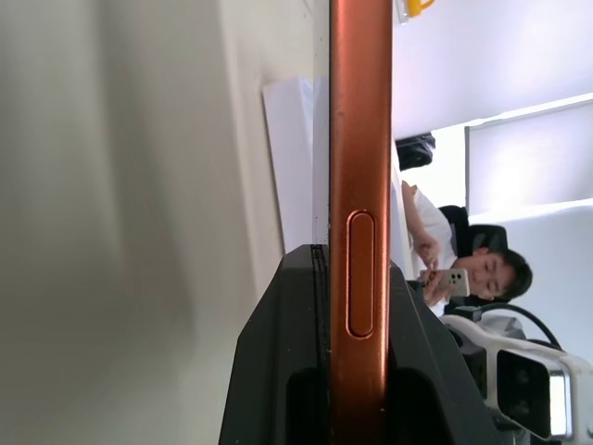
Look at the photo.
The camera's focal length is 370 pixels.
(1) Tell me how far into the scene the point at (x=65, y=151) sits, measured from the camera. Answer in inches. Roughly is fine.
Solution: 3 inches, roughly.
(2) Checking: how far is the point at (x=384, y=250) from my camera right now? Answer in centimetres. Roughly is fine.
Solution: Close to 6 centimetres.
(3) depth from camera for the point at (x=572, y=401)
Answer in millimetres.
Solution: The depth is 190 millimetres.
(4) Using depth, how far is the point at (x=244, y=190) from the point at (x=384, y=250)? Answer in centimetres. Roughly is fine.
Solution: roughly 11 centimetres
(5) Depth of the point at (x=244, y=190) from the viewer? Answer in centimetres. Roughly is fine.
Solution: Depth: 16 centimetres.
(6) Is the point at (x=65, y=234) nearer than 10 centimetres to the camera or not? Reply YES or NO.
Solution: YES
